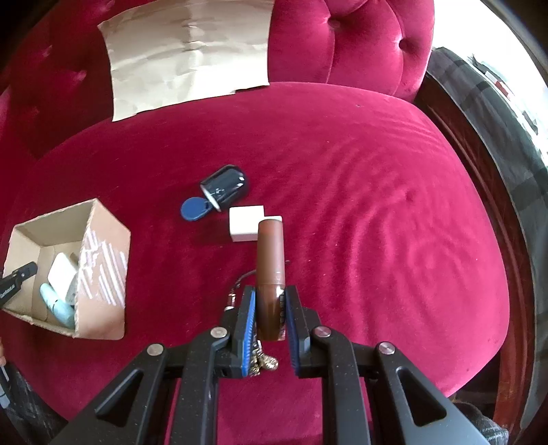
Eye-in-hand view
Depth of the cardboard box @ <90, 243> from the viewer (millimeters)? 126 mm
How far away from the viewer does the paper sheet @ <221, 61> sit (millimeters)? 277 mm
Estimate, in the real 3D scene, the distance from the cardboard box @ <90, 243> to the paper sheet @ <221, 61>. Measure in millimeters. 365 mm
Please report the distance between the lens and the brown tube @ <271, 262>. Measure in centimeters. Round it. 12 cm
